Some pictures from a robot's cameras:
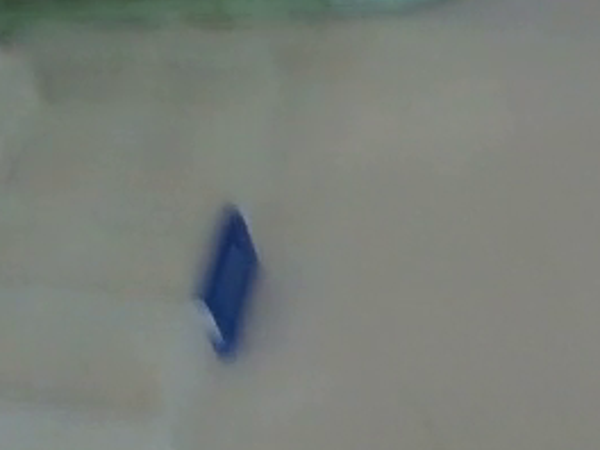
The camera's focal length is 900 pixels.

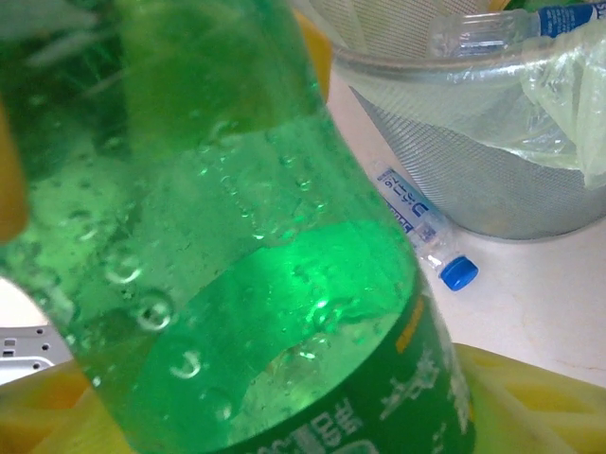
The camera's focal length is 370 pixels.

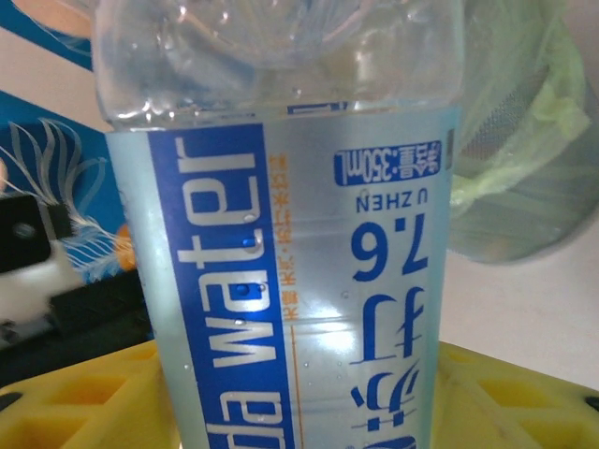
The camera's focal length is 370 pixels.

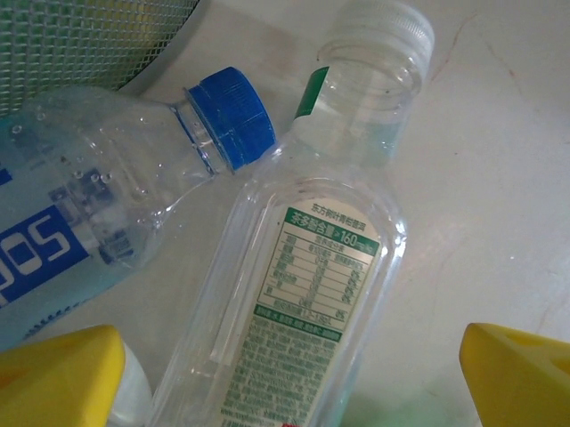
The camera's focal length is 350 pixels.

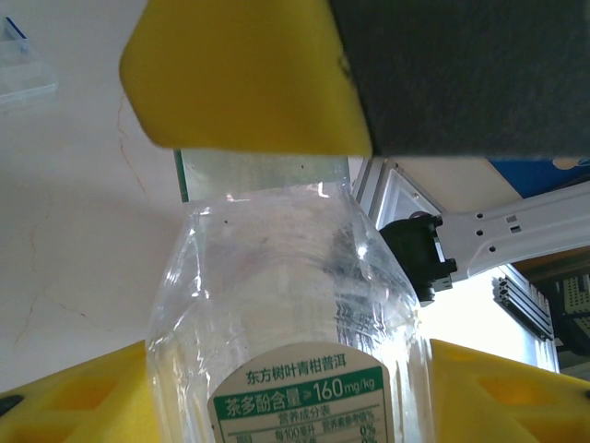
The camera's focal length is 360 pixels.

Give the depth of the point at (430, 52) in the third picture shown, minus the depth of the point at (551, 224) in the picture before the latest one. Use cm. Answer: -11.9cm
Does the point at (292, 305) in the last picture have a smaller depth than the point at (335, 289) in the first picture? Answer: yes
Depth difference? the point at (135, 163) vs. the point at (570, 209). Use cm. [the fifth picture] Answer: 5.0cm
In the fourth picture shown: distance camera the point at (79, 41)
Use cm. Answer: 9.1cm
